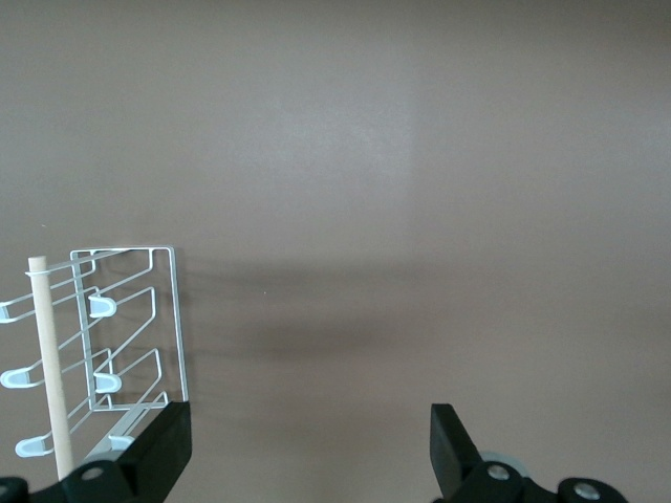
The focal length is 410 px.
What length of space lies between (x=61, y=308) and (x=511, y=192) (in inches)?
24.86

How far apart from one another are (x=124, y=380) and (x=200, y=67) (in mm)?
438

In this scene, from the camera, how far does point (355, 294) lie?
561mm

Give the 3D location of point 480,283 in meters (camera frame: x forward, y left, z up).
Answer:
(0.564, -0.197, -0.038)

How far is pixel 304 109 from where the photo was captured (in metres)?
0.520

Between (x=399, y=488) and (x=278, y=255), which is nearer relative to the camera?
(x=278, y=255)

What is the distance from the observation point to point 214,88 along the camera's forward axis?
0.513 m

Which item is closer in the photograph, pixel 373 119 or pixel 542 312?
pixel 373 119

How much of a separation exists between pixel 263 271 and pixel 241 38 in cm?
29.9

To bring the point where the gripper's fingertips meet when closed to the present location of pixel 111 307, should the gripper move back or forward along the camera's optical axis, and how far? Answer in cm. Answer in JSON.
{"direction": "forward", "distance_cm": 23.0}

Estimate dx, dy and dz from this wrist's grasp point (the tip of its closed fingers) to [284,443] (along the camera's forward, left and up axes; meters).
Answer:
(0.429, 0.069, -0.213)

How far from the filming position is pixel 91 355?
561 millimetres

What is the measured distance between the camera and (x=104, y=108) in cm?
51.3

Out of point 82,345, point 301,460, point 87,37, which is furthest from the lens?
point 301,460

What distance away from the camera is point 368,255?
0.553 meters

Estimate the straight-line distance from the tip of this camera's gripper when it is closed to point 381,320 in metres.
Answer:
0.411

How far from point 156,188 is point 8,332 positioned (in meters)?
0.292

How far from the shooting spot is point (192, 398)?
22.75 inches

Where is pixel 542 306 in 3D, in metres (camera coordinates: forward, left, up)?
(0.573, -0.289, -0.072)

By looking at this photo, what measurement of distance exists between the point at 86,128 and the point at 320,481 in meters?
0.589

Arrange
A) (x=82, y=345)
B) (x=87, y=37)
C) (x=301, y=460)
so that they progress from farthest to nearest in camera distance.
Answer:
(x=301, y=460) > (x=82, y=345) > (x=87, y=37)

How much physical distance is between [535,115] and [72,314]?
0.677 metres

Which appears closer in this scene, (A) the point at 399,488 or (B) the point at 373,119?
(B) the point at 373,119

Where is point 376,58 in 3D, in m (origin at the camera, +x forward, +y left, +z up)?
(0.513, -0.048, 0.251)

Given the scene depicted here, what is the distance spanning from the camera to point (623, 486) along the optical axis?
62.2 centimetres

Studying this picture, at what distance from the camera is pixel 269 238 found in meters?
0.545

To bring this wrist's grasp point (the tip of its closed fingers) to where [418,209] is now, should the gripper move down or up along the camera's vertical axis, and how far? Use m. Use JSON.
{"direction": "up", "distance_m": 0.125}
